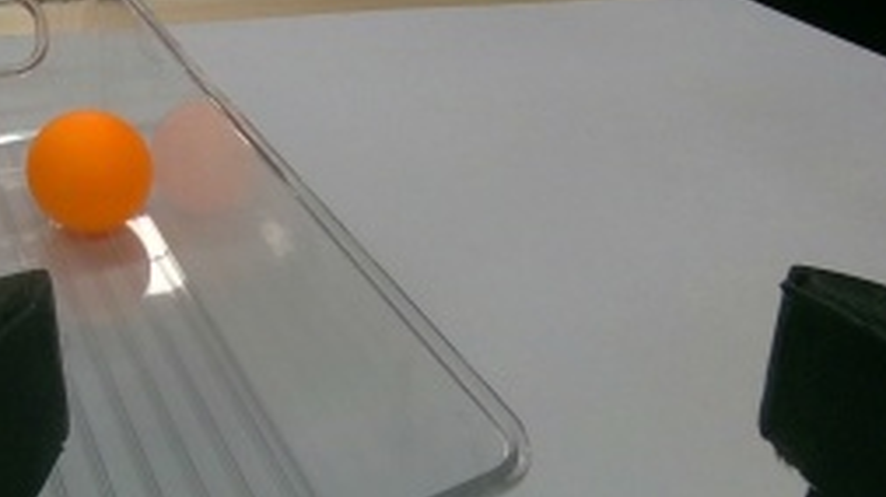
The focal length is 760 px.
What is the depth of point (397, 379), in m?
0.15
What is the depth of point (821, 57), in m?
0.55
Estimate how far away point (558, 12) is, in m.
0.55
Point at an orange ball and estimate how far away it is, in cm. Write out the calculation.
Position in the image: (85, 155)
Opposite edges: (48, 128), (134, 215)
Apparent size = √((134 − 48)² + (215 − 128)²) = 122 px
Real size ≈ 3.8 cm
Distance from the camera = focal length × real size ÷ apparent size = 760 × 3.8 ÷ 122 = 23.7 cm
